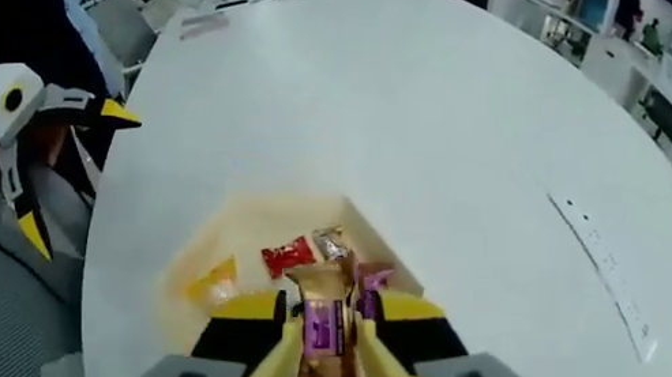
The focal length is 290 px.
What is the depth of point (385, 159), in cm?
34.2
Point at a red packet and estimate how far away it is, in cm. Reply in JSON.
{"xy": [284, 257], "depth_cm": 23.7}
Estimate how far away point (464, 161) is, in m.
0.340
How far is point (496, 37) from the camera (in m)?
0.683
